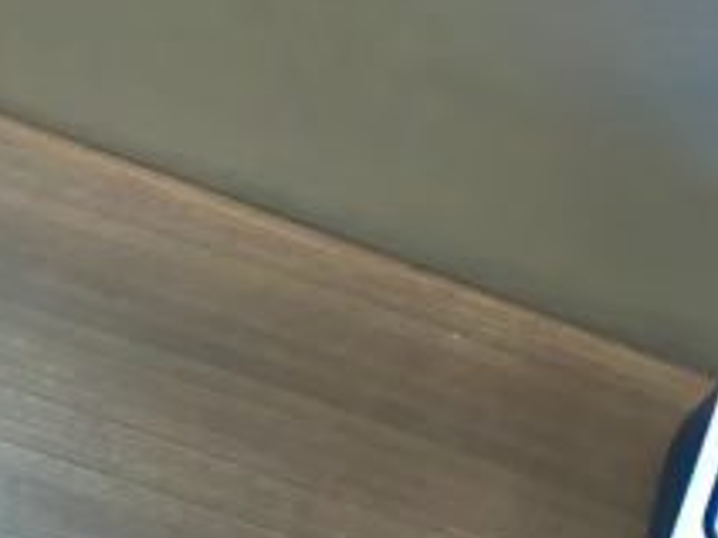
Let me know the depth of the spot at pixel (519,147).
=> ~52.9 cm.
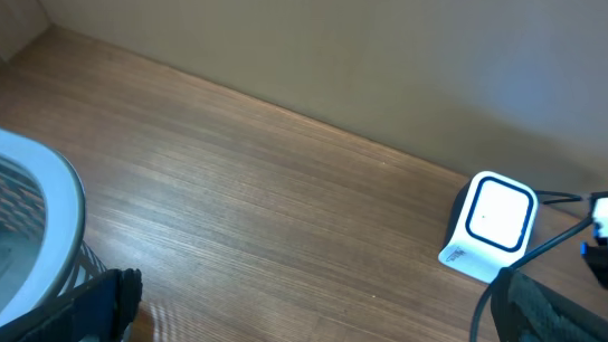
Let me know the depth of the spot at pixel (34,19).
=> ~63.2 cm.
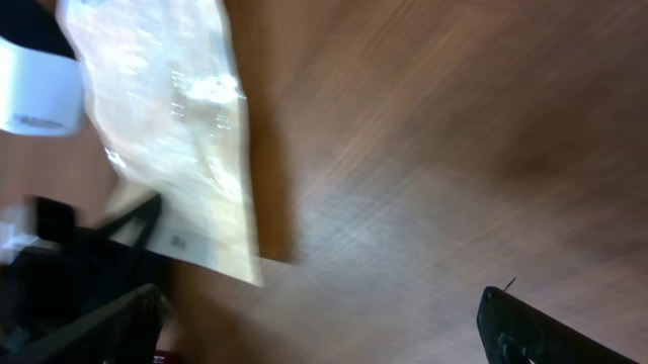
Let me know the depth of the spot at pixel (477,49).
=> ~11.8 cm.
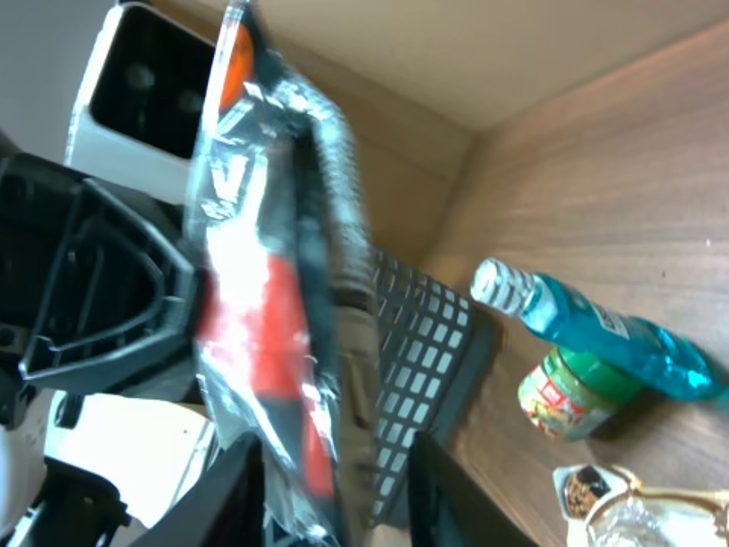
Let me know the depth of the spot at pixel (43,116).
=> ~206.9 cm.
